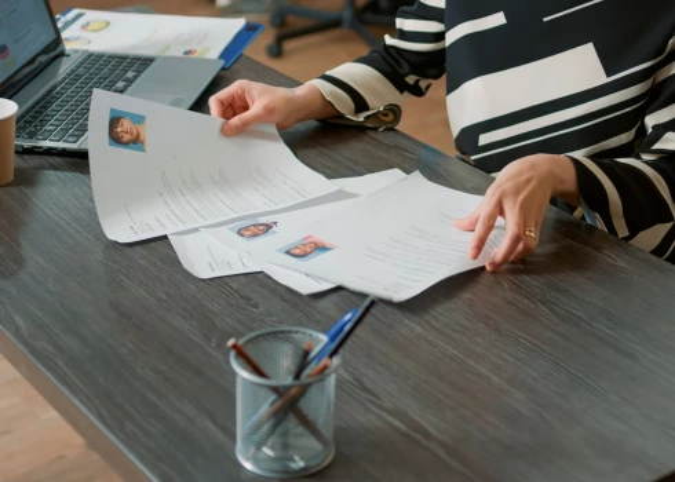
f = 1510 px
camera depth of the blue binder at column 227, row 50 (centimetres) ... 214
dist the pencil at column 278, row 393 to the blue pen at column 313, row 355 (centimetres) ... 6
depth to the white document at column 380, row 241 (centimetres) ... 163
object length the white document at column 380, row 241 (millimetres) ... 272
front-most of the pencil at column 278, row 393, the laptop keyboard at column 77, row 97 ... pencil
